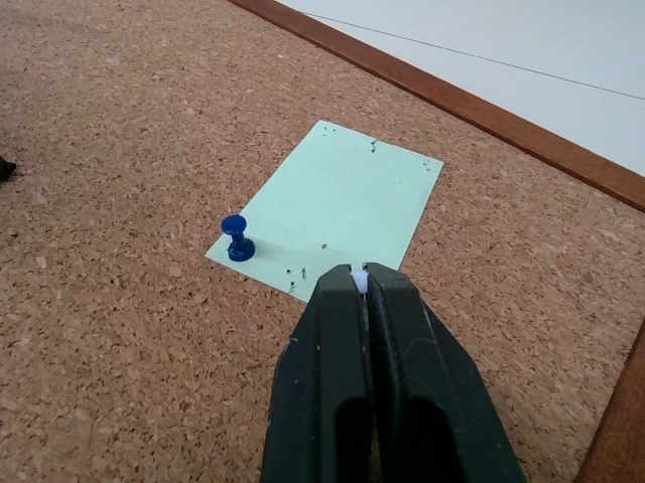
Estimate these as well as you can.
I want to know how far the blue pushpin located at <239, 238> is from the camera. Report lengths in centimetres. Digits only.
10.6
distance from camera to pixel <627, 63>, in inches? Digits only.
9.0
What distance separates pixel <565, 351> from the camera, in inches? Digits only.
3.9
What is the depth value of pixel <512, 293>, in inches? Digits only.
4.3
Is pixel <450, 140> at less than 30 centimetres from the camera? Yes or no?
yes
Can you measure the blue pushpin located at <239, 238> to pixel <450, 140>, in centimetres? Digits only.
9.5
